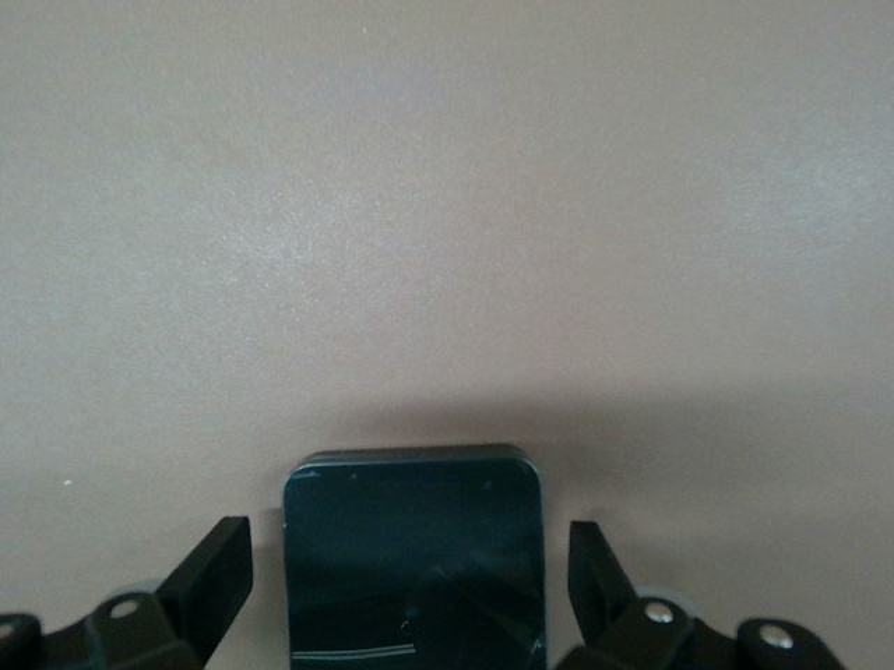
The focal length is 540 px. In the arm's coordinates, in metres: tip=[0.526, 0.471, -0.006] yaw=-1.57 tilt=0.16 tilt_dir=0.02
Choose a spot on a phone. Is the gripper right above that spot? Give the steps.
Phone: at (414, 545)
Going straight down, the gripper lands at: (414, 533)
Offset right in the picture ~ 0.001 m
Offset up in the picture ~ 0.001 m
Picture right, in the arm's axes = (cos(yaw), sin(yaw)) = (cos(-1.57), sin(-1.57)) = (0.001, -1.000)
Picture up, in the arm's axes = (-sin(yaw), cos(yaw)) = (1.000, 0.001)
Move = offset right * picture right + offset up * picture up = 0.001 * (0.001, -1.000) + 0.001 * (1.000, 0.001) = (0.001, -0.001) m
New position = tip + move = (0.526, 0.471) + (0.001, -0.001) = (0.527, 0.470) m
Length of the move = sqrt(0.001**2 + (-0.001)**2) = 0.001 m
Lined up (within 0.02 m)? 0.001 < 0.02, so yes
